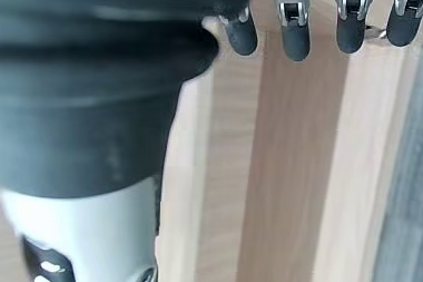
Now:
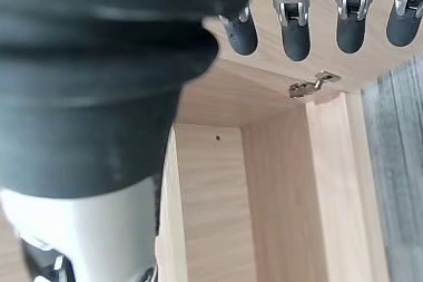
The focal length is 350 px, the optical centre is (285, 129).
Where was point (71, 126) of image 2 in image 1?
on the gripper
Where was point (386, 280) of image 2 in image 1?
[376, 243]
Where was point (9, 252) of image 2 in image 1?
hidden
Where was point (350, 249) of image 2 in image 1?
[351, 208]
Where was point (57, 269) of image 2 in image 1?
on the gripper
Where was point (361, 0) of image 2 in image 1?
on the gripper
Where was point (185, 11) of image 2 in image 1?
on the gripper
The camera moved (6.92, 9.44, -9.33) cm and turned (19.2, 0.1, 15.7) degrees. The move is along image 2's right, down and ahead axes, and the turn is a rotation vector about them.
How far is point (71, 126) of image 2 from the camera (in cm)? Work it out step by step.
Match in image 1: it moves with the camera, so can't triangulate
Depth: about 4.8 cm
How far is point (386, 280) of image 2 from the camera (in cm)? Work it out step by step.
Match in image 1: (376, 243)
Lens distortion: small
Without the rotation = (376, 243) rotated by (-19.2, -0.1, -15.7) degrees = (441, 356)
Parallax in y = 356 - 280 = 76 px
Pixels from centre = 356 - 129 = 227 px
Depth = (focal length * move down - pixels from centre * move ahead) / parallax = (350 * 9.44 - 227 * (-9.33)) / 76 = (3304 - (-2117.91)) / 76 = 5421.91 / 76 = 71.3 cm
